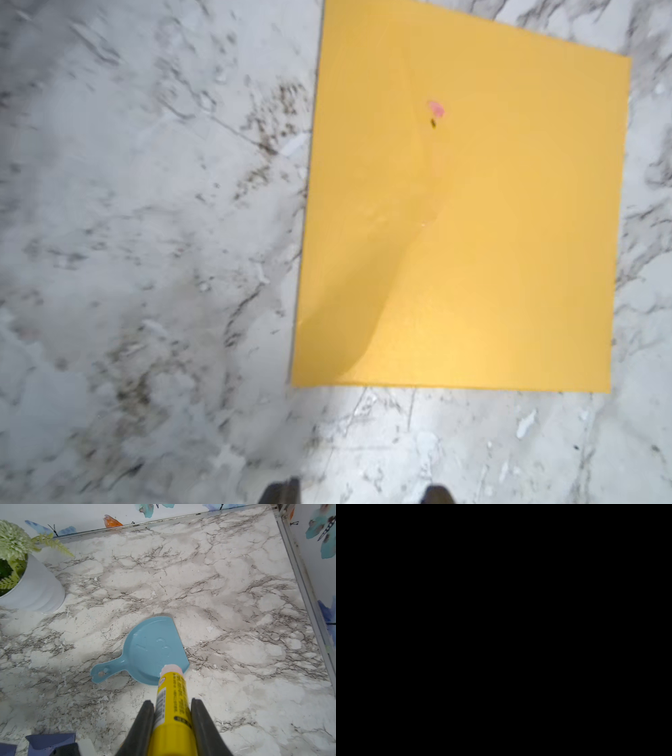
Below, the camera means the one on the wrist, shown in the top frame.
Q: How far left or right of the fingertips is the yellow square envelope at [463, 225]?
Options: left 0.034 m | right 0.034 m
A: right 0.034 m
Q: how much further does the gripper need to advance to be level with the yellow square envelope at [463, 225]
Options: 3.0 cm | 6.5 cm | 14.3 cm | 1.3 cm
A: 6.5 cm
